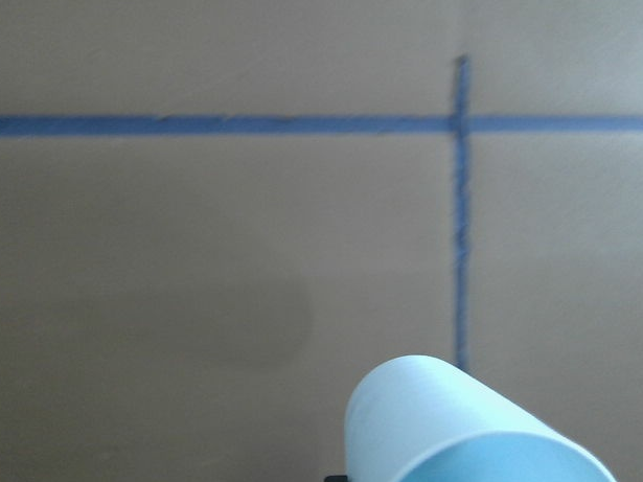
Prompt: Is the separation between the surface at (x=626, y=211) and the camera under 700 mm? (Y/N)
Response: Y.

Prompt: Need depth of the surface at (x=242, y=344) from the camera.
Response: About 268 mm from the camera.

Prompt: Can you tell me whether the surface at (x=615, y=179) or the surface at (x=45, y=281) is closer to the camera?
Response: The nearer one is the surface at (x=45, y=281).

